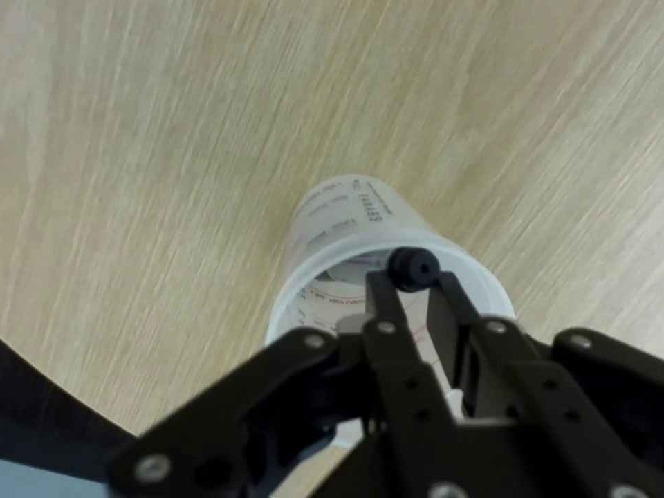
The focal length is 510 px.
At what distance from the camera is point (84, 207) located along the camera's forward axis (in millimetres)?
254

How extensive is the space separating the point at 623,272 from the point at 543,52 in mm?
145

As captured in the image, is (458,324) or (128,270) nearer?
(458,324)

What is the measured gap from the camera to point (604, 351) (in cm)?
11.7

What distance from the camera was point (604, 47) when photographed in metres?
0.251

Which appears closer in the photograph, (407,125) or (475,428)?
(475,428)

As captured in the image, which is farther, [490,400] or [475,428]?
[490,400]

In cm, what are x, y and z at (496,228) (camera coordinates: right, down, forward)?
(9.2, -1.1, 28.7)

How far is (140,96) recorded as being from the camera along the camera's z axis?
0.234m

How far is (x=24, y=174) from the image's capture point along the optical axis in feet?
0.798

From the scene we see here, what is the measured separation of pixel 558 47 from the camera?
24.8 centimetres

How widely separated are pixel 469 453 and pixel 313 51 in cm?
20.2

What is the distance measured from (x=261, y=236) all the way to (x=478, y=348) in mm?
168

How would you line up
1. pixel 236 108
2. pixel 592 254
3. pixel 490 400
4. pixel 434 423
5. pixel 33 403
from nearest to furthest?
pixel 434 423, pixel 490 400, pixel 236 108, pixel 592 254, pixel 33 403

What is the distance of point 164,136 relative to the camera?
9.60 inches

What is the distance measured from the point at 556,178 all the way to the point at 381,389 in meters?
0.223

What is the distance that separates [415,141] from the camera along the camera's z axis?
26.0cm

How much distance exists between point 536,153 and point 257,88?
5.84 inches

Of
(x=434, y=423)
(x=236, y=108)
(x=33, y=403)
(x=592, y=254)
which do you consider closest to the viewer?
(x=434, y=423)

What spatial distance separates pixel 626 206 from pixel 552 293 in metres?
0.064

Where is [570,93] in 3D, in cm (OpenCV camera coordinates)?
(12.0, -7.8, 25.9)

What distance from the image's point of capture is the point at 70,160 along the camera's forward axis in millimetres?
243

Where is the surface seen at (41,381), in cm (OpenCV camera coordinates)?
(-65.0, 29.7, 111.8)
